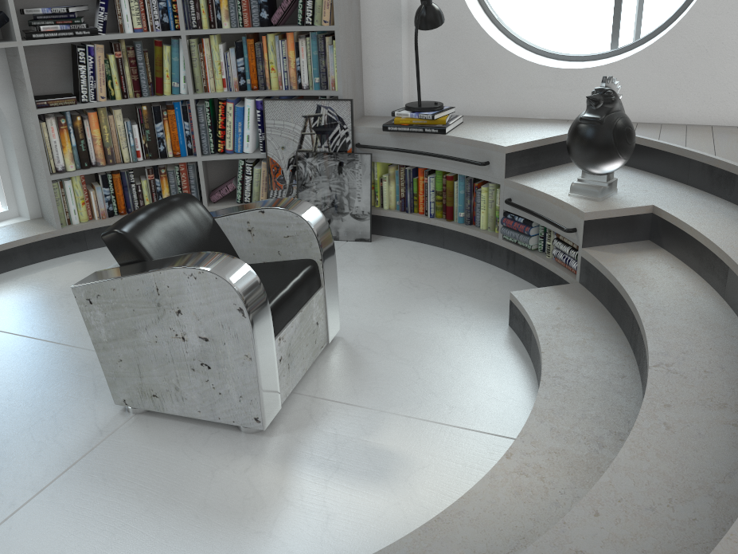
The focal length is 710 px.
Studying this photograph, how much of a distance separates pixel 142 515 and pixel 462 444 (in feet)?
3.59

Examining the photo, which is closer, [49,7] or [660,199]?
[660,199]

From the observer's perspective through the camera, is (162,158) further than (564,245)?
Yes

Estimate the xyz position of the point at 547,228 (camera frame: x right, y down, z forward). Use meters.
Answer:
(0.92, -0.25, 3.62)

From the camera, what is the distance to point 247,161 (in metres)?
4.59

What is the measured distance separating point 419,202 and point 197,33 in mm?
1682

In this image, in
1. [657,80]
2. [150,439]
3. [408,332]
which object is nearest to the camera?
[150,439]

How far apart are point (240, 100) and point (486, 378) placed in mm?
2659

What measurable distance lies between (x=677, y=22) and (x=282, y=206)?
248 cm

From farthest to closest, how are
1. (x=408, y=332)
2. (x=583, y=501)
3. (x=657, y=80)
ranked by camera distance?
(x=657, y=80) → (x=408, y=332) → (x=583, y=501)

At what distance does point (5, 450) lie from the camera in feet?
8.48

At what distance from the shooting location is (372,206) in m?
4.53

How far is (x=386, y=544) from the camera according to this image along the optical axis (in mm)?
2099

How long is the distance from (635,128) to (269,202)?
2.21 meters

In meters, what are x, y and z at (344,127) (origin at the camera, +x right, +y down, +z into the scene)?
(-0.15, -0.92, 4.30)

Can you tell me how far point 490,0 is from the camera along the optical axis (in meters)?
23.2

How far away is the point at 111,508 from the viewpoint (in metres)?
2.28

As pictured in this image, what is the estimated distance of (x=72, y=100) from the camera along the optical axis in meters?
4.14

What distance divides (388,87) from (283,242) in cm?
188

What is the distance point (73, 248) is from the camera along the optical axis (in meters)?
4.41

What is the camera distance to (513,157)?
147 inches

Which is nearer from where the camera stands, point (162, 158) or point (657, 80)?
point (657, 80)

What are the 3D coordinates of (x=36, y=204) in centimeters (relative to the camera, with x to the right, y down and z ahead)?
(-214, -47, 453)
